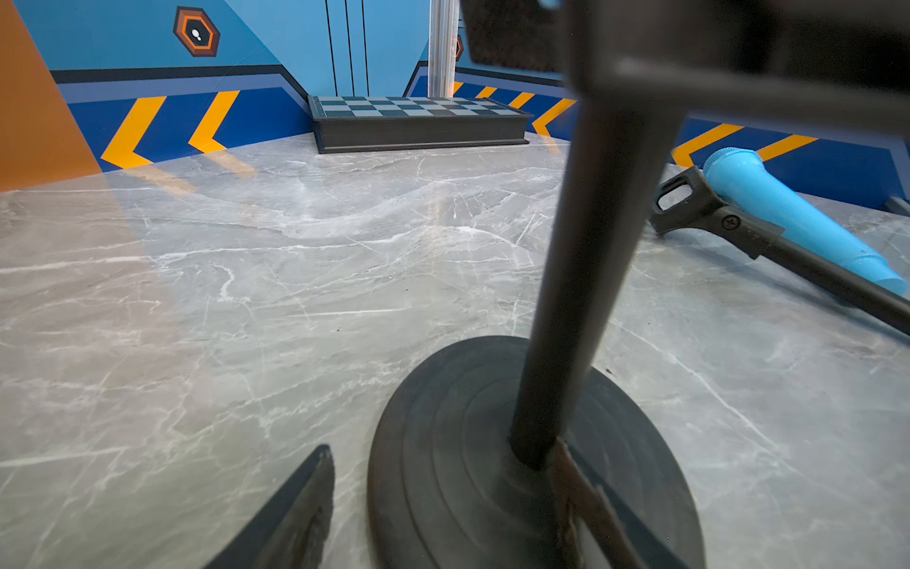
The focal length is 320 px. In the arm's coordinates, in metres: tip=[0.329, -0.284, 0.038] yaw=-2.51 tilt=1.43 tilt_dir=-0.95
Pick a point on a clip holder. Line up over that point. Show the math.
Clip holder: pixel (699, 206)
Going straight down, the gripper lands at: (443, 480)
Offset right in the image ≈ 0.200 m
Offset up in the image ≈ 0.187 m
Image right, in the arm's axes = (cos(yaw), sin(yaw)) = (cos(-2.51), sin(-2.51)) = (-0.807, -0.590)
Image up, in the arm's axes = (-sin(yaw), cos(yaw)) = (0.590, -0.807)
Move = offset right * image right + offset up * image up = 0.200 * (-0.807, -0.590) + 0.187 * (0.590, -0.807) = (-0.051, -0.269) m
Target = tip + move = (0.329, -0.284) + (-0.051, -0.269) = (0.278, -0.553) m
Length of the move = sqrt((-0.051)^2 + (-0.269)^2) = 0.274 m
Lined up already (within 0.02 m)? 0.274 >= 0.02, so no
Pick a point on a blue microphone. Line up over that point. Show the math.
Blue microphone: pixel (788, 211)
Going straight down, the gripper lands at: (443, 480)
Offset right in the image ≈ 0.298 m
Offset up in the image ≈ 0.208 m
Image right, in the arm's axes = (cos(yaw), sin(yaw)) = (cos(-2.51), sin(-2.51)) = (-0.807, -0.590)
Image up, in the arm's axes = (-sin(yaw), cos(yaw)) = (0.590, -0.807)
Move = offset right * image right + offset up * image up = 0.298 * (-0.807, -0.590) + 0.208 * (0.590, -0.807) = (-0.118, -0.344) m
Target = tip + move = (0.329, -0.284) + (-0.118, -0.344) = (0.211, -0.628) m
Length of the move = sqrt((-0.118)^2 + (-0.344)^2) = 0.364 m
Lined up already (within 0.02 m)? 0.364 >= 0.02, so no
